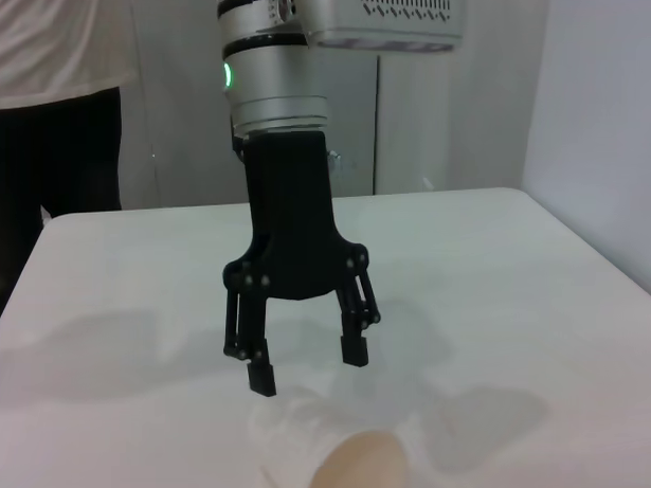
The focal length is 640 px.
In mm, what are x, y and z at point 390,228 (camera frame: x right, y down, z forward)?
(77, -19, 762)

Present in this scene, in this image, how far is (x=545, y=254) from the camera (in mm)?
714

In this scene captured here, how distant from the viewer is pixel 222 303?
23.88 inches

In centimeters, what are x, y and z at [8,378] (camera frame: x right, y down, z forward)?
(-24.6, 10.5, 50.6)

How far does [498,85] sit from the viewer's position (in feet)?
3.201

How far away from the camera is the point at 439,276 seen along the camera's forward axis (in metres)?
0.663

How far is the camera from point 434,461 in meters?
0.440

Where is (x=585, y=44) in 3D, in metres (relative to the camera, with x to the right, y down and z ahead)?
(0.291, -0.223, 0.723)

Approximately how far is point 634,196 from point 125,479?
1.812ft

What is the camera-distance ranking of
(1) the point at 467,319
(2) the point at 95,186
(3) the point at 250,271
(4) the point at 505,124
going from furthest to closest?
(2) the point at 95,186 > (4) the point at 505,124 > (1) the point at 467,319 > (3) the point at 250,271

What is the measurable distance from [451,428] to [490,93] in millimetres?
667

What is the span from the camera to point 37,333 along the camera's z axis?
22.00 inches

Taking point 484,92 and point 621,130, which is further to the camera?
point 484,92

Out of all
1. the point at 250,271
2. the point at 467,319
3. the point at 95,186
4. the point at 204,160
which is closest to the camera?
the point at 250,271

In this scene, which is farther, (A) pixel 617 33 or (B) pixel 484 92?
(B) pixel 484 92

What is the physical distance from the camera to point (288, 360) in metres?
0.533

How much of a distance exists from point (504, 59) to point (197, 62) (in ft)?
2.816

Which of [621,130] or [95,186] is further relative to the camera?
[95,186]

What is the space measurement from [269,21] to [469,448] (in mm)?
314

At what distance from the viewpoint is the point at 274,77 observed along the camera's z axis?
1.076 ft

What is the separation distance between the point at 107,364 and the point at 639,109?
0.558 meters

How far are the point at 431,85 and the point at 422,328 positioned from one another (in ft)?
2.625

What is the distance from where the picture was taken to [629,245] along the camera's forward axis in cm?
68.4
